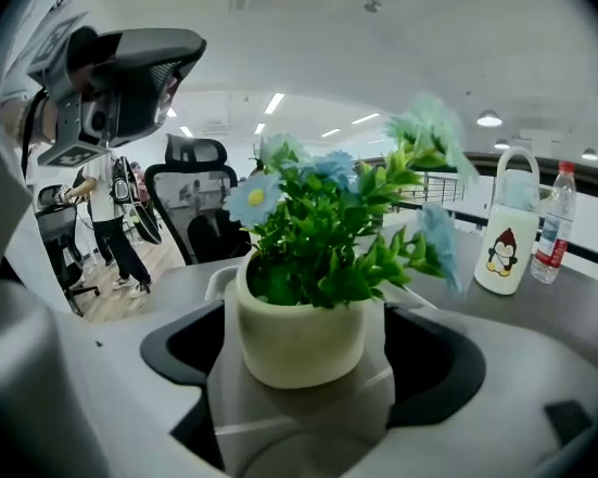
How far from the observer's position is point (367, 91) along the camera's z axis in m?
1.93

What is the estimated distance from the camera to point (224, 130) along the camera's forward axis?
5.40 metres

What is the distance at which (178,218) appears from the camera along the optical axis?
60.0 cm

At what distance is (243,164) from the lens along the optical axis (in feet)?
21.36

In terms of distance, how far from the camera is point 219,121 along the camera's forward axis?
16.181ft

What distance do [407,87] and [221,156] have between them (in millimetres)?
3796

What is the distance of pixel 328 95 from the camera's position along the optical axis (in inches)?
72.14

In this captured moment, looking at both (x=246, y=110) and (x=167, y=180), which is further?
(x=246, y=110)

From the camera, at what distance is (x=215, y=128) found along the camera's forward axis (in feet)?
17.02

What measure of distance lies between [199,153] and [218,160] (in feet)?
0.36

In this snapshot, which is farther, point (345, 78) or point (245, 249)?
point (345, 78)

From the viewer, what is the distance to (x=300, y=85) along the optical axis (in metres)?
1.65

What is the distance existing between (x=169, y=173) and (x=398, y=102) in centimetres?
371.9

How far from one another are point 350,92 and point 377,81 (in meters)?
0.67

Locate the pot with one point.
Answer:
(301, 330)

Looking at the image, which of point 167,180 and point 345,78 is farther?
point 345,78

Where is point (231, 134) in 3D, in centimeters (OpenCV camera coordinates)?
(-285.5, -430.3, 578.5)

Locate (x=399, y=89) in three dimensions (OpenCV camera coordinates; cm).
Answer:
(190.9, -277.4, 203.4)
